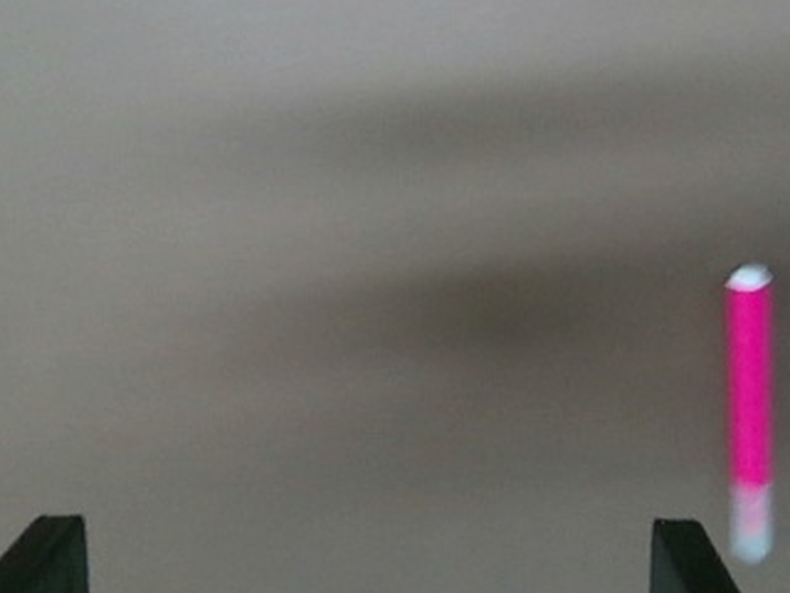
1. Tell me the sideways offset of the pink marker at pixel (x=749, y=391) relative to the end effector. Answer in mm.
144 millimeters right
2. camera to the pink marker at pixel (x=749, y=391) distance pls
Answer in mm.
about 403 millimeters
